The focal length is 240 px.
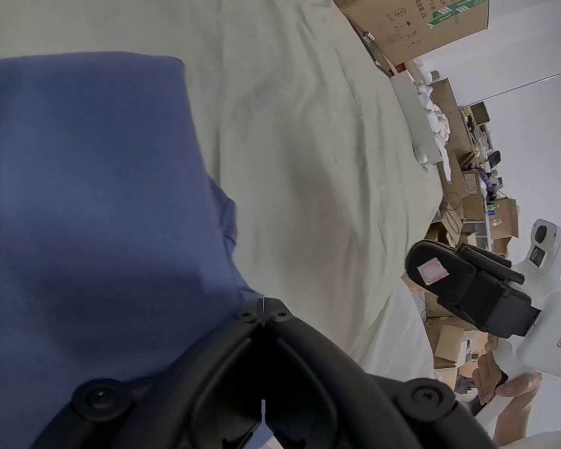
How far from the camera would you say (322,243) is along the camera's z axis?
0.182 meters

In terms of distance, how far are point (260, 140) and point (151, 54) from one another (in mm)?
88

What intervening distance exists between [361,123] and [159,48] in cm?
26.1

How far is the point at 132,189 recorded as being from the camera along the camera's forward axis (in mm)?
85

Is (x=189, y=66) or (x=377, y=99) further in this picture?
(x=377, y=99)

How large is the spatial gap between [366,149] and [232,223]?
0.749ft

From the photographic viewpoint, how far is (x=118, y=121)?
3.19 inches

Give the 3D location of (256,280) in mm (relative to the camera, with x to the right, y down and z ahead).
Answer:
(-13, 32, 133)

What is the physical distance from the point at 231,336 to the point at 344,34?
1.701 feet

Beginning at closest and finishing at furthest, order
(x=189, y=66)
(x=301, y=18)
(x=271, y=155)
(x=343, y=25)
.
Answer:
1. (x=189, y=66)
2. (x=271, y=155)
3. (x=301, y=18)
4. (x=343, y=25)

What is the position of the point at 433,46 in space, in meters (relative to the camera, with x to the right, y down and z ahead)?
(0.639, -0.689, 0.644)

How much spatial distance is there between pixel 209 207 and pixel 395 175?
34.0 cm

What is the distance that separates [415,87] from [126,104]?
2.458 feet

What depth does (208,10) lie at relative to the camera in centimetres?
12.9

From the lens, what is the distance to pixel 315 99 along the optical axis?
211 millimetres

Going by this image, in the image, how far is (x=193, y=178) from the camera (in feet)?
0.351

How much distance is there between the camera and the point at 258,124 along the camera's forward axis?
0.150 m

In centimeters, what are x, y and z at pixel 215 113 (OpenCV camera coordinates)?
(-3.7, -6.4, 12.5)

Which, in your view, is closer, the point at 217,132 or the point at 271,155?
the point at 217,132

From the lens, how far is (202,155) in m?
0.113

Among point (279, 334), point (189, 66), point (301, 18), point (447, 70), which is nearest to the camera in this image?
point (279, 334)

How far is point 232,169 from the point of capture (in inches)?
5.09

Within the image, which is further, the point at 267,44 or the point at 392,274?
the point at 392,274
